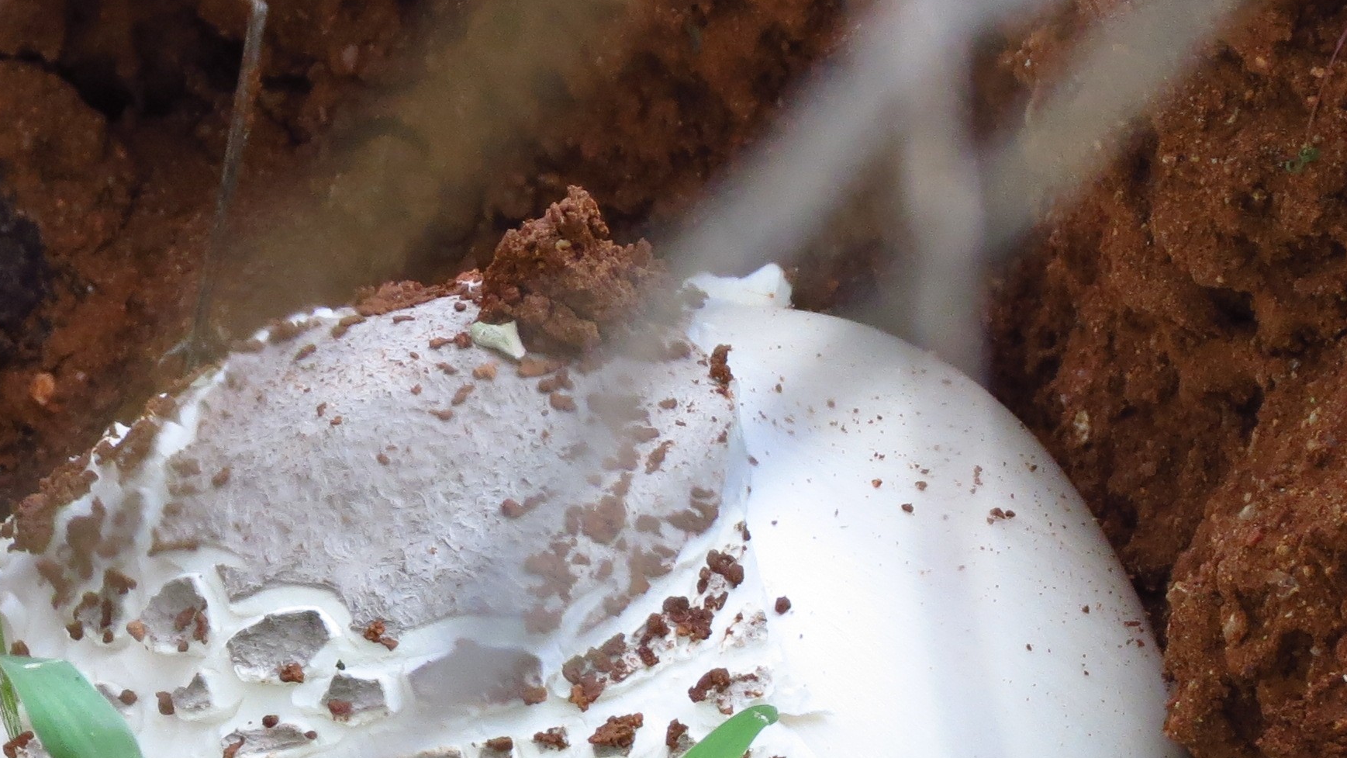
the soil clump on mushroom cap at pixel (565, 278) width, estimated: 0.02 metres
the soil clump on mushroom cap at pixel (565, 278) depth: 0.31 metres
